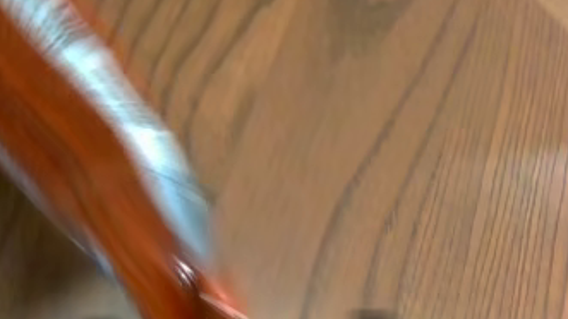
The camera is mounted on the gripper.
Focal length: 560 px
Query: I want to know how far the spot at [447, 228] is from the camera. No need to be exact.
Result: 10 inches
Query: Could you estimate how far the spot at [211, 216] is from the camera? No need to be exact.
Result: 7 inches
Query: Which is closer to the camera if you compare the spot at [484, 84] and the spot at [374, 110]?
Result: the spot at [374, 110]
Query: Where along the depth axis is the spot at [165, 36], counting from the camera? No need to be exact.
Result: 7 inches
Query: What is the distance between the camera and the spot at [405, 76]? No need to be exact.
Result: 10 inches
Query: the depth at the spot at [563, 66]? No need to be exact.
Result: 13 inches
